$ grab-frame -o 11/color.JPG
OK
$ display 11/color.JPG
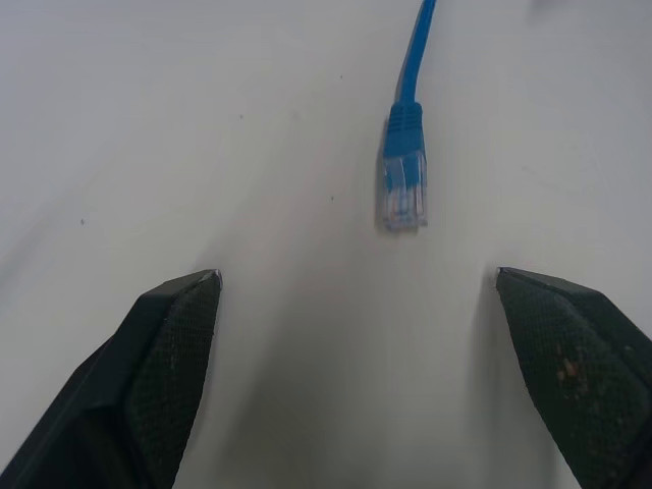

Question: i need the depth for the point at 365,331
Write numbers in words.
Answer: Ten centimetres.

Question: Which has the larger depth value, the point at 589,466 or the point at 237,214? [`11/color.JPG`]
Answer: The point at 237,214.

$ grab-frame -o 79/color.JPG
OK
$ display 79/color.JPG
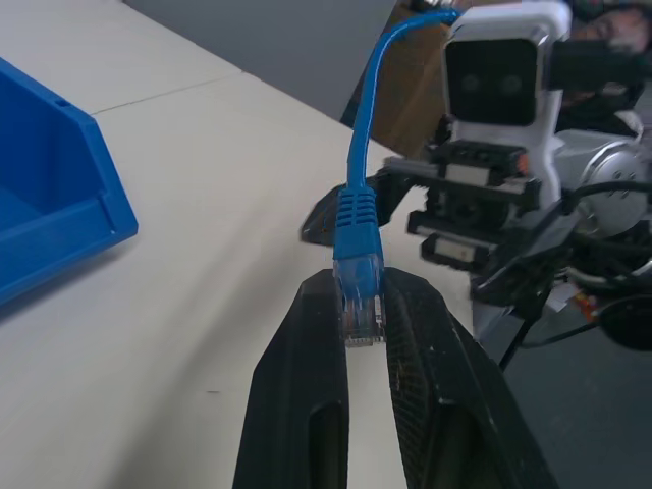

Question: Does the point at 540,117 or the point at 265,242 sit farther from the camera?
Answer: The point at 265,242.

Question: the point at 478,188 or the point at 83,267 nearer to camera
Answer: The point at 478,188.

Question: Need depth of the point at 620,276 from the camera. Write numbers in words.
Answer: Twenty-nine centimetres.

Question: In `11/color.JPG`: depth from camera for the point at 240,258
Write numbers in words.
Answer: Eleven centimetres.

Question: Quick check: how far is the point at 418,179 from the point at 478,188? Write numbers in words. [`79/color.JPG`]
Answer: Three centimetres.

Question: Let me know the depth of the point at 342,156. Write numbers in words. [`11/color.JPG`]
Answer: Twelve centimetres.

